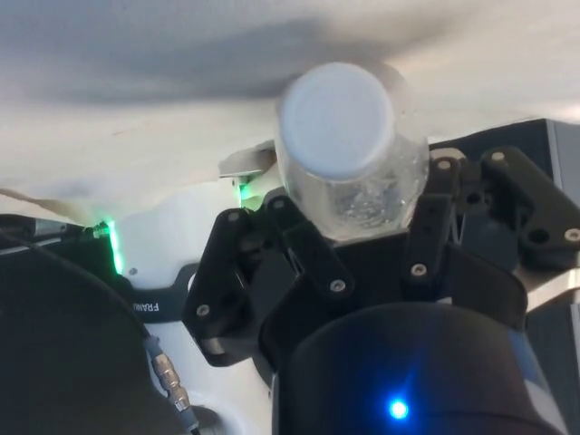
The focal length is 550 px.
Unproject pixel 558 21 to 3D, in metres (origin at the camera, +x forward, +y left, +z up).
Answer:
(0.202, -0.097, 0.075)

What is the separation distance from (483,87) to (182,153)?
0.226 meters

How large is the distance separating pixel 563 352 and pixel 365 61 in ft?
3.828

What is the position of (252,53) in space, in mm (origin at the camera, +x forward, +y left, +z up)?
(178, 13, 56)

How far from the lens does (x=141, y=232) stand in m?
0.562

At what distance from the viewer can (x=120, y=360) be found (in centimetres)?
80.4

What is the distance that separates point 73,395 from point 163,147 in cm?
55.7

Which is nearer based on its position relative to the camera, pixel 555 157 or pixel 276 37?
pixel 276 37

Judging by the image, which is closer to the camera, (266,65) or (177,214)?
(266,65)

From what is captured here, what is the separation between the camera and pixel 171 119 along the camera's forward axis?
0.917 ft

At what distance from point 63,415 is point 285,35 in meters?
0.780

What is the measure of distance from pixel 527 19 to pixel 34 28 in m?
0.156

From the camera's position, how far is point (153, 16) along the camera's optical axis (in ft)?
0.435

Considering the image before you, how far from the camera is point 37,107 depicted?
21.0 centimetres

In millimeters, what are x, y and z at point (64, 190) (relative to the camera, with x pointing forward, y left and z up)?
(515, 211, 34)

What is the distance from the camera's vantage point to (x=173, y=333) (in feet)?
1.889

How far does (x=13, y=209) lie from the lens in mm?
552

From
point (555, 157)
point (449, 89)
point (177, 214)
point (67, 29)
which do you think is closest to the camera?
point (67, 29)

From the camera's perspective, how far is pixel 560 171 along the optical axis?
128.5 cm

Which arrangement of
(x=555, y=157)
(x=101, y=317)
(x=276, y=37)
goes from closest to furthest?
(x=276, y=37) → (x=101, y=317) → (x=555, y=157)

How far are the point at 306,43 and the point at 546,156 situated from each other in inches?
49.63

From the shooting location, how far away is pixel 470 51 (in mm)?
231

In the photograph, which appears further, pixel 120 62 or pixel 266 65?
pixel 266 65
